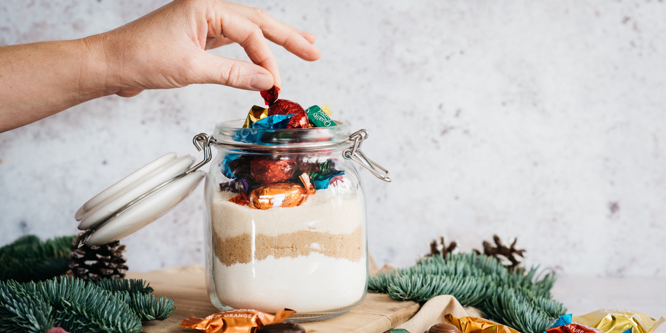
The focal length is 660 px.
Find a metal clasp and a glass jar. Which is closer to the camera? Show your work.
Metal clasp: pixel (362, 157), depth ≈ 49.3 cm
Glass jar: pixel (286, 220), depth ≈ 43.4 cm
Depths: 43.4 < 49.3
Closer to the camera: glass jar
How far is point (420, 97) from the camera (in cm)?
82.4
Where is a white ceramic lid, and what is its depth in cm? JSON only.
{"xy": [137, 199], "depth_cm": 45.5}
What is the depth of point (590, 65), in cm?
79.7
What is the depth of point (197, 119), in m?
0.821
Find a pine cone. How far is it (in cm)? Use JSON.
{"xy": [99, 261], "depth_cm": 60.0}
